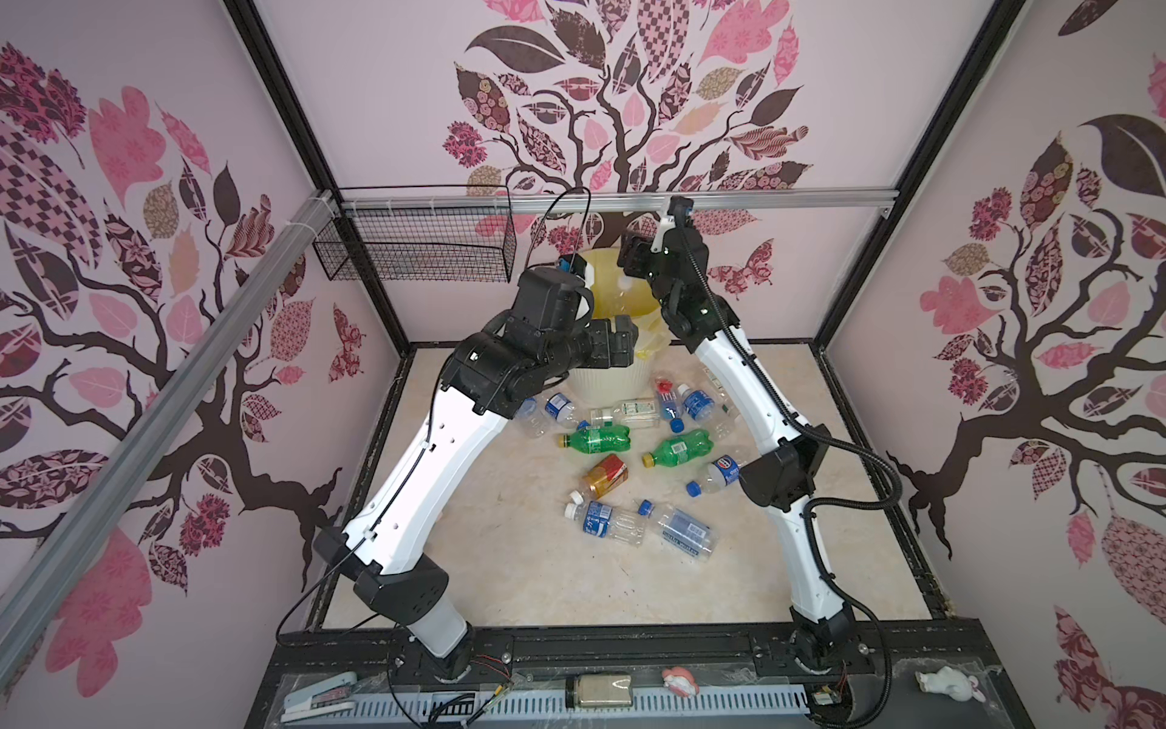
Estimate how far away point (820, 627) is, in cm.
64.5
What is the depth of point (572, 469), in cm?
99.0
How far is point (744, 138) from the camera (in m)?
0.87
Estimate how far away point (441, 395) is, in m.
0.43
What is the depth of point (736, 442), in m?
1.03
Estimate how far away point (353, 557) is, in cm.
40.2
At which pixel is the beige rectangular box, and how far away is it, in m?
(593, 691), 0.690 m
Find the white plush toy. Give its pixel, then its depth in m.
(951, 683), 0.705 m
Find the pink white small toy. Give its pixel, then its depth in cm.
(679, 680), 68.4 cm
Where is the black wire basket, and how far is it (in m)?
(419, 235), 0.962 m
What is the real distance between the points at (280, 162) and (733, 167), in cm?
87.4
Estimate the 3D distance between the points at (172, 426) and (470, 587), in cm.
52.9
